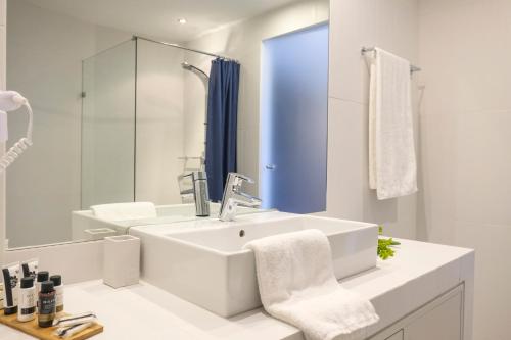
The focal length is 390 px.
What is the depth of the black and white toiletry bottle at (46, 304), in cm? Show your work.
Endpoints: (46, 280), (46, 327)
Real size ≈ 9.4 cm
Size in the image = 327 − 280 = 47 px
Distance = focal length × real size ÷ size in the image = 390 × 9.4 ÷ 47 = 78.0 cm
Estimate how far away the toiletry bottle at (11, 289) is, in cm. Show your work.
Endpoints: (10, 264), (10, 315)
Real size ≈ 10.8 cm
Size in the image = 315 − 264 = 51 px
Distance = focal length × real size ÷ size in the image = 390 × 10.8 ÷ 51 = 82.6 cm
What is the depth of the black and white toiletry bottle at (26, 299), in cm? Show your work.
Endpoints: (27, 276), (26, 321)
Real size ≈ 9.2 cm
Size in the image = √((27 − 26)² + (321 − 276)²) = 45 px
Distance = focal length × real size ÷ size in the image = 390 × 9.2 ÷ 45 = 79.7 cm
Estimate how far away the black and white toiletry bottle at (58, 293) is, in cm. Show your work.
Endpoints: (54, 274), (62, 311)
Real size ≈ 8.3 cm
Size in the image = √((62 − 54)² + (311 − 274)²) = 38 px
Distance = focal length × real size ÷ size in the image = 390 × 8.3 ÷ 38 = 85.2 cm
